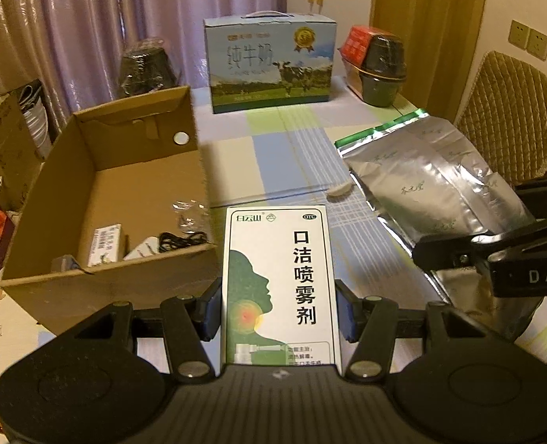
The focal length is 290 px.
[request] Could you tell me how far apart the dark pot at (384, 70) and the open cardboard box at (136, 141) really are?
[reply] 531 millimeters.
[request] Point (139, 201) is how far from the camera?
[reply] 419 millimeters.
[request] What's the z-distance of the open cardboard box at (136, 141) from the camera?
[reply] 452 millimeters.
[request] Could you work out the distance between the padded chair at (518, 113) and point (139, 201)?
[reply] 1054 millimeters.
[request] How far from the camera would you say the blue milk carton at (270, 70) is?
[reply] 555 millimeters.
